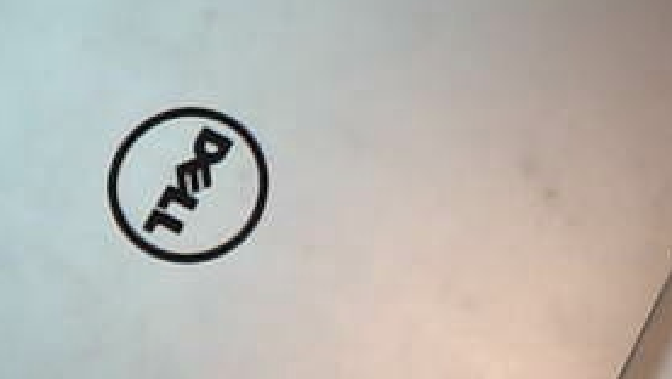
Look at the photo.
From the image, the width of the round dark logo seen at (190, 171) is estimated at 4.0 centimetres.
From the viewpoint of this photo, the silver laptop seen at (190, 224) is 27.1 centimetres away.
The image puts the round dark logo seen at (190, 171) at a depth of 27.4 centimetres.
